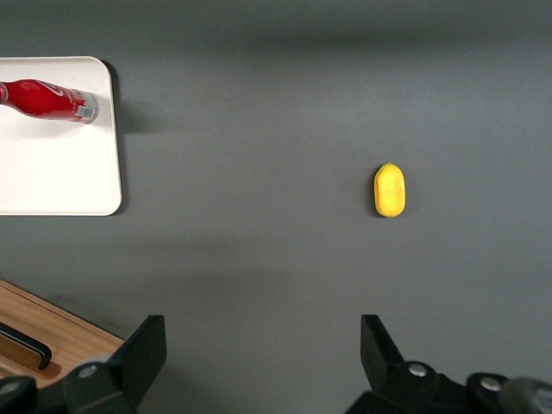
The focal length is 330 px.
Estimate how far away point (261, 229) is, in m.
0.59
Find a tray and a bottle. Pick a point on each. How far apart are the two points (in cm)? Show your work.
Tray: at (60, 164), depth ≈ 58.0 cm
Bottle: at (40, 99), depth ≈ 44.4 cm
Gap in the image plane ≈ 9.4 cm
Depth gap = 58.0 - 44.4 = 13.6 cm
Distance = sqrt(gap in the image plane^2 + depth gap^2) = sqrt(9.4^2 + 13.6^2) = 16.5 cm
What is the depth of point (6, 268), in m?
0.62
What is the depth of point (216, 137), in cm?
56.3
